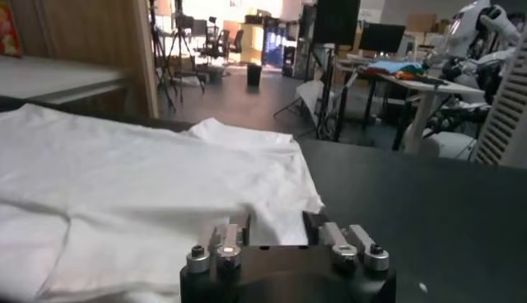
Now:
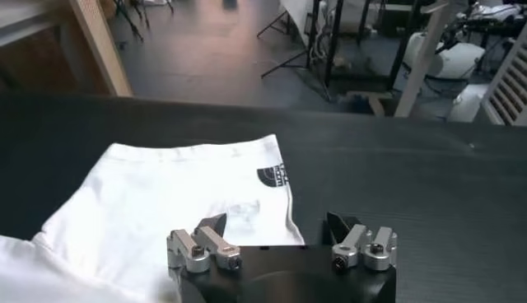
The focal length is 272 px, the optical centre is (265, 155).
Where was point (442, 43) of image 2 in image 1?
[431, 129]
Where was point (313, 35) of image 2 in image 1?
[322, 116]
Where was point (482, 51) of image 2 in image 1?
[472, 140]
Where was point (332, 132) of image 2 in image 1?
[315, 147]
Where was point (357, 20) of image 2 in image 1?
[362, 109]
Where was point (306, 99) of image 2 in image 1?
hidden
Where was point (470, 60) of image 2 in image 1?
[462, 147]
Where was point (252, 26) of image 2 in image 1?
[270, 108]
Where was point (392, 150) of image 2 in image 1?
[352, 158]
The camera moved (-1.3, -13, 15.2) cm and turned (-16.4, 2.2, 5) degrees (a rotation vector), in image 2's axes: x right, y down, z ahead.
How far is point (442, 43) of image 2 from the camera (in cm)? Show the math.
In image 1: (431, 129)
Lens distortion: small
Corrected for the turn = (431, 129) rotated by (16.4, -2.2, -5) degrees = (423, 32)
Disparity in x = 423 - 442 = -19 px
Pixels from centre = 423 - 265 = 158 px
Depth = (focal length * move right - pixels from centre * move ahead) / disparity = (272 * (-1.3) - 158 * 15.2) / (-19) = (-353.6 - 2401.6) / (-19) = -2755.2 / (-19) = 145.0 cm
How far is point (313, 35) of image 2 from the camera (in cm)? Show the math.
In image 1: (322, 116)
Lens distortion: small
Corrected for the turn = (322, 116) rotated by (16.4, -2.2, -5) degrees = (308, 26)
Disparity in y = 26 - 35 = -9 px, too small to triangulate
Estimated depth: about 189.0 cm
